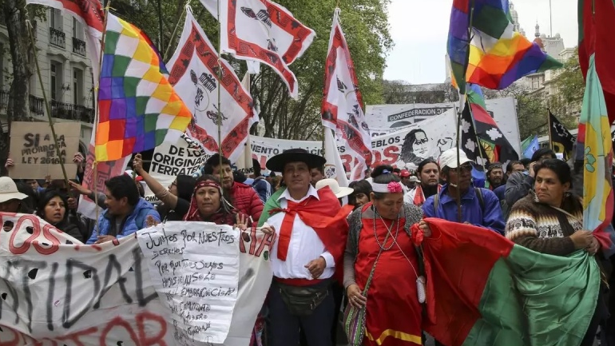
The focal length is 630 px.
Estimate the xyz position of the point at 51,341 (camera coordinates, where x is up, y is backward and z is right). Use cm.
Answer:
(-119, -446, -180)

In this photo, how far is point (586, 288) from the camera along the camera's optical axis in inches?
152

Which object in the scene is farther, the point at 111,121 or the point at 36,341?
the point at 111,121

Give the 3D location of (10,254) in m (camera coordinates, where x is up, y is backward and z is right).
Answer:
(-0.58, -4.53, -2.12)

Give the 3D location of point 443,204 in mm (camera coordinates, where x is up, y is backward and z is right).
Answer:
(-247, -4883, 1055)

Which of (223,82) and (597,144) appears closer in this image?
(597,144)

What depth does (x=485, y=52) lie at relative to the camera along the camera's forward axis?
5341 millimetres

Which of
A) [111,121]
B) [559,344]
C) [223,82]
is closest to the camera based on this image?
[559,344]

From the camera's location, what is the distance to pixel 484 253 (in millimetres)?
4007

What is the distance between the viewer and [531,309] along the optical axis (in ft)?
12.9

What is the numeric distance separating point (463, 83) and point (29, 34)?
12.0 ft

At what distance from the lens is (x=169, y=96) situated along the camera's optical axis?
18.4 ft

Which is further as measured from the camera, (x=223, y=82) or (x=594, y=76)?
(x=223, y=82)

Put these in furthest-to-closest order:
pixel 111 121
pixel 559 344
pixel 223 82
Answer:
pixel 223 82 > pixel 111 121 > pixel 559 344

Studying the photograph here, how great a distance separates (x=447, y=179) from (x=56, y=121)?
24.4m

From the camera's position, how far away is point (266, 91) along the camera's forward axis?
4306 centimetres

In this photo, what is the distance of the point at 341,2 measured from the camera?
30.1 metres

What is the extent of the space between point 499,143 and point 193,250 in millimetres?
7102

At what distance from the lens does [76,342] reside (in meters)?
4.44

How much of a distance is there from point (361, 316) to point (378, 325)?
0.42 feet

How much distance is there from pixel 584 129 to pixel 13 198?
15.2 ft

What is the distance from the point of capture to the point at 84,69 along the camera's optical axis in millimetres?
30476

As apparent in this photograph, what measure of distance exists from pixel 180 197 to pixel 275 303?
1.81 m
